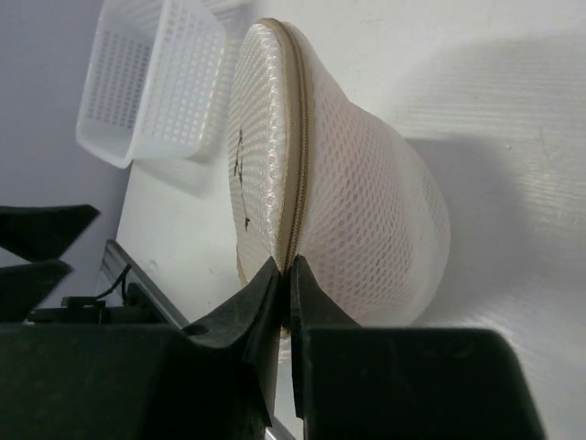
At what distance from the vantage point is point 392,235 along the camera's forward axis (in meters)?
0.17

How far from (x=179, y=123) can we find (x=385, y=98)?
0.980 ft

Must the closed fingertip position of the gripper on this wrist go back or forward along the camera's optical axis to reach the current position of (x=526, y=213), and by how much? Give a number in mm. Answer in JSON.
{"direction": "forward", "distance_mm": 67}

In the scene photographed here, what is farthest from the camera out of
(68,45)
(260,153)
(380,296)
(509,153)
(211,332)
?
(68,45)

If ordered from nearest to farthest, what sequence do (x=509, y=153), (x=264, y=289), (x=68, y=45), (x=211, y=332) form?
(x=211, y=332) < (x=264, y=289) < (x=509, y=153) < (x=68, y=45)

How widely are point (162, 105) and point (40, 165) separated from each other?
0.39m

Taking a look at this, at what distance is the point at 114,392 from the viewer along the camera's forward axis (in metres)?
0.03

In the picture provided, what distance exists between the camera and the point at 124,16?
0.65m

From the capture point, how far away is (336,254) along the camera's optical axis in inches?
5.72

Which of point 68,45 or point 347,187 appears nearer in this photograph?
point 347,187

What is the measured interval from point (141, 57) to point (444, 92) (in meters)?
0.65

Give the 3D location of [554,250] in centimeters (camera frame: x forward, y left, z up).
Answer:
(20.4, -14.6, -1.9)

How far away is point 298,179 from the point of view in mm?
129

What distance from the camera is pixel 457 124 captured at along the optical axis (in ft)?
0.84

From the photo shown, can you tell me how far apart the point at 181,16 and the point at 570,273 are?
47.1 centimetres

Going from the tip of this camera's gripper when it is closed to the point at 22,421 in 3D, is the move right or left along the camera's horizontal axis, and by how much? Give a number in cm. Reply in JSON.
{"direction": "left", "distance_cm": 1.7}

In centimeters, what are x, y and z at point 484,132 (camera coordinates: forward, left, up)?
(24.0, -12.4, 5.8)

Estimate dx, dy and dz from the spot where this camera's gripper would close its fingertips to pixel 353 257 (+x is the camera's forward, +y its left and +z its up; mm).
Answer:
(2, -28, 2)

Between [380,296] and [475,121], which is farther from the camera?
[475,121]

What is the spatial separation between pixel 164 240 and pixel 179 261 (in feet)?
0.23

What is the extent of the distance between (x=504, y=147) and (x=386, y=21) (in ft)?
0.53

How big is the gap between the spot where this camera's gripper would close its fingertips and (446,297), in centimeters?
14.7

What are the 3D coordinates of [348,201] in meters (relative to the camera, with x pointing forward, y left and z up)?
(0.146, -0.019, 0.007)

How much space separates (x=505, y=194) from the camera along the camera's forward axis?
8.90 inches

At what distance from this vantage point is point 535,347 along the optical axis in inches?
8.08

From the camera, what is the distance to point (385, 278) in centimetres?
16.7
